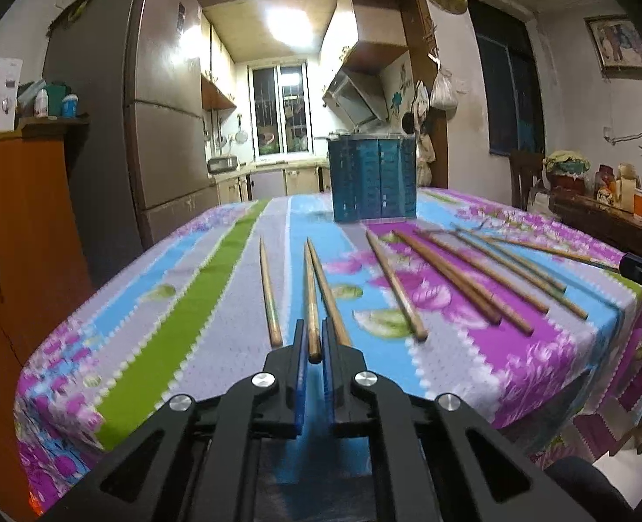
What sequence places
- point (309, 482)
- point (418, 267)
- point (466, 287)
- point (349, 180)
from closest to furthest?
point (309, 482), point (466, 287), point (418, 267), point (349, 180)

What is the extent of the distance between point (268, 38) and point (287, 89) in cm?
93.5

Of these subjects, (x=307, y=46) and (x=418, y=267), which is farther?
(x=307, y=46)

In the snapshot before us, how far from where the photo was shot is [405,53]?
144.2 cm

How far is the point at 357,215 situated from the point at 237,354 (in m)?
0.321

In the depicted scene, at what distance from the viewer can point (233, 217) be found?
0.574 m

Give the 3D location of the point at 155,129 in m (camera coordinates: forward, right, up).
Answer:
(0.665, -0.532, 0.430)

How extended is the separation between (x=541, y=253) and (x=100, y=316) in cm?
50.6

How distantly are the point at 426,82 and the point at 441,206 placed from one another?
1.284 metres

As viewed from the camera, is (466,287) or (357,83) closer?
(466,287)

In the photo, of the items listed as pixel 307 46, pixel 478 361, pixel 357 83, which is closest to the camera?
pixel 478 361

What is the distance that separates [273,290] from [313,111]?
3570 mm

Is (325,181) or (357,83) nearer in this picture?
(357,83)

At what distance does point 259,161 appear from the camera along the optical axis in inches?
130.19

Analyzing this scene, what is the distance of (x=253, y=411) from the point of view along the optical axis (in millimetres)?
63

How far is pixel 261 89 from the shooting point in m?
2.983

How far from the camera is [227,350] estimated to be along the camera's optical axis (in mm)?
155

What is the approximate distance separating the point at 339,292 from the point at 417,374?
105 mm

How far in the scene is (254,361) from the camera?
5.73 inches

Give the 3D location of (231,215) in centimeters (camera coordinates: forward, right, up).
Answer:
(60.3, -21.2, 10.9)

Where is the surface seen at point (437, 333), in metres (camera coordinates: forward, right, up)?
(0.154, 0.074, -0.046)

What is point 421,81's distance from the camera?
1.299 m

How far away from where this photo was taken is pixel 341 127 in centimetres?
314.0
